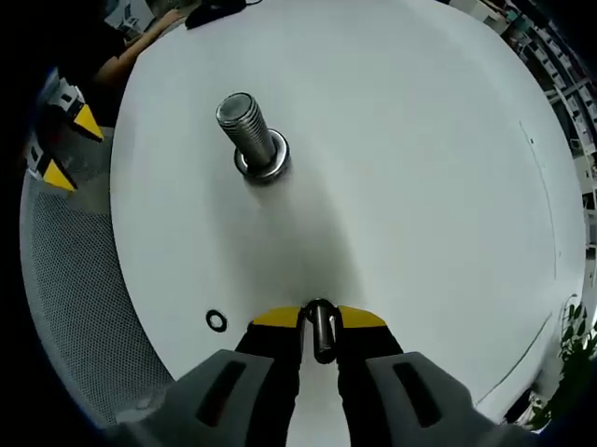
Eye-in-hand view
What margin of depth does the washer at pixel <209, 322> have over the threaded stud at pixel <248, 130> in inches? 1.9 inches
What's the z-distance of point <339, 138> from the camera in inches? 5.4 inches
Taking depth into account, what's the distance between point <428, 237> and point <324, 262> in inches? 3.2 inches
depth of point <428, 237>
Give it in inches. 5.1 inches
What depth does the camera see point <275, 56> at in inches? 5.7 inches
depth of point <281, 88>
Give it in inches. 5.5 inches
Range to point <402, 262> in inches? 5.1 inches
